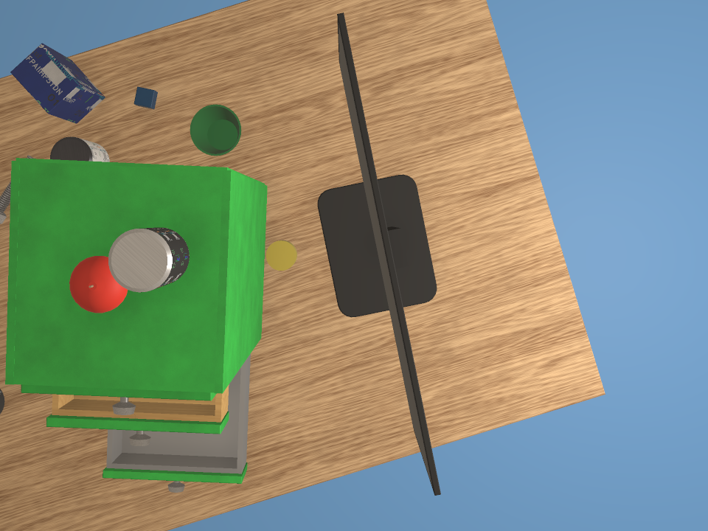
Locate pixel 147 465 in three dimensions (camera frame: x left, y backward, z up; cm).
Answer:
(33.4, -161.3, -32.4)

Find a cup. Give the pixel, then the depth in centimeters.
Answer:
(215, 130), 167.0 centimeters

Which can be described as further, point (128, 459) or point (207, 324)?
point (128, 459)

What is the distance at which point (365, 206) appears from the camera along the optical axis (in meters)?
1.672

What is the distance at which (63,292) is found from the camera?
1.149m

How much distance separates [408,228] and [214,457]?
50.5 cm

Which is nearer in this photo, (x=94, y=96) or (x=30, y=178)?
(x=30, y=178)

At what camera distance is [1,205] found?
1.655m

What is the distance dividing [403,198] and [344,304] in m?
0.204

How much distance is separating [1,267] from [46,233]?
23.19 inches

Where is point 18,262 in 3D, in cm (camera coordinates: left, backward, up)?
(38.5, -114.7, 0.3)

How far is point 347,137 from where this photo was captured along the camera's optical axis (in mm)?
1676

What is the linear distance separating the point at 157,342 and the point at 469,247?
27.21 inches

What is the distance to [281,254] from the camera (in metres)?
1.647

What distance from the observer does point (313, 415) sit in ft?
5.571

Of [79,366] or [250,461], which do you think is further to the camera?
[250,461]

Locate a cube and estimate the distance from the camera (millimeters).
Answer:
(145, 97), 1641 millimeters

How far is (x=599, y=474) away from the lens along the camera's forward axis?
8.302ft

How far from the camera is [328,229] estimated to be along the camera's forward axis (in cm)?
167.3
